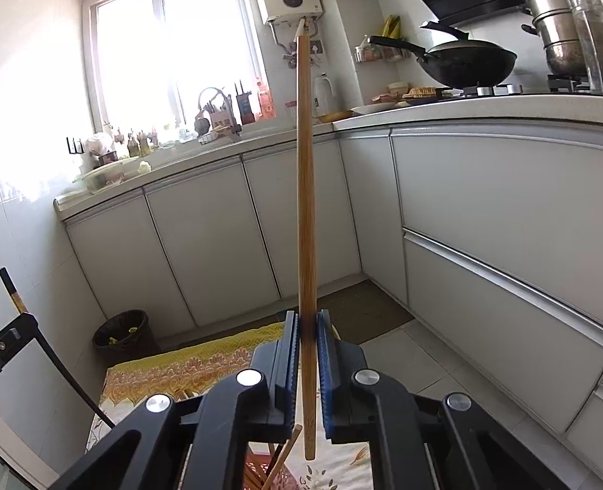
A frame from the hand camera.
Q: Which object, the spot at pixel (470, 284) or the spot at pixel (332, 75), has more distance to the camera?
A: the spot at pixel (332, 75)
Q: Could you tell me how far apart the spot at pixel (470, 284) and the spot at pixel (216, 104) really are, in centimetres?
A: ~153.7 centimetres
Q: Please tell me the depth of the spot at pixel (385, 116) as seen from the camera. [centimetres]
A: ~75.6 centimetres
Q: How far away from the viewer does the spot at pixel (514, 99) sit, in centimetres?
A: ~35.4 centimetres
Q: How far off is the spot at pixel (216, 104) from whoever took this picture, in centimetres?
A: ~149.8 centimetres
